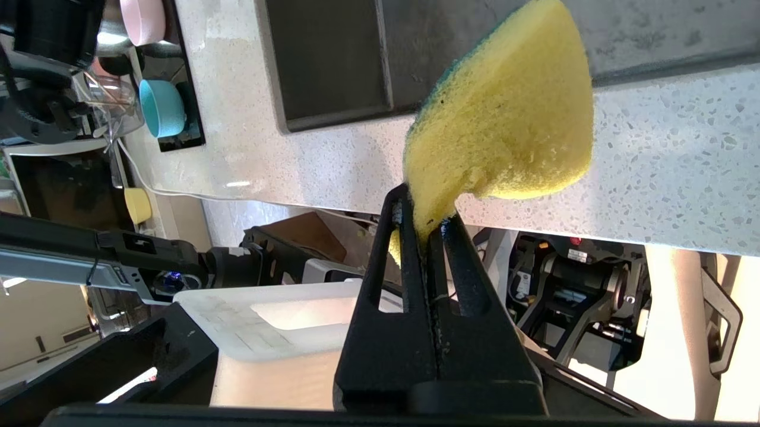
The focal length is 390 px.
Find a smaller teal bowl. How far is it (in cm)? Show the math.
Location: (162, 104)
Opposite edges: (157, 80), (168, 135)
Span in pixels = sqrt((168 - 157)^2 + (135 - 80)^2) = 56 px
Real span ≈ 11.7 cm
Distance = focal length * real span / span in pixels = 390 * 11.7 / 56 = 81.5 cm
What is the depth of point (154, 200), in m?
1.300
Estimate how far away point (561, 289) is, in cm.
106.0
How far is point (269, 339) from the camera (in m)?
0.306
